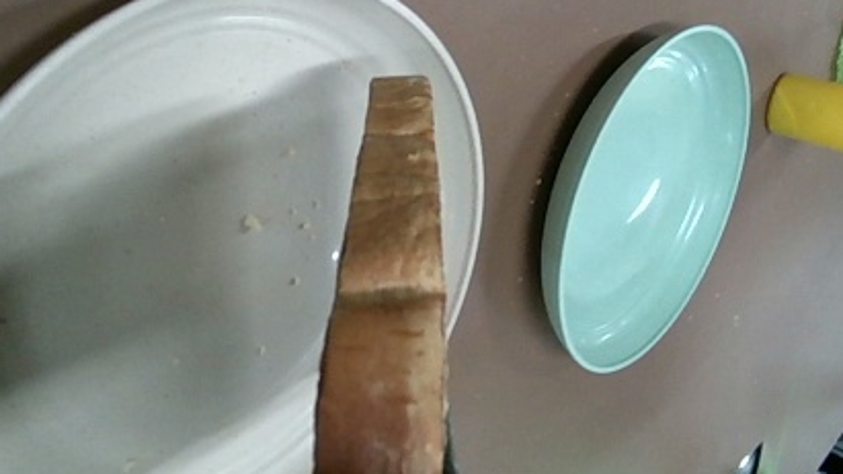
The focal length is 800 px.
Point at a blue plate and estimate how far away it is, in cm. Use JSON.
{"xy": [651, 167], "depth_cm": 46.4}
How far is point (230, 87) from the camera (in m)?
0.238
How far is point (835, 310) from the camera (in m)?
1.007
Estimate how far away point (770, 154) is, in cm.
63.9
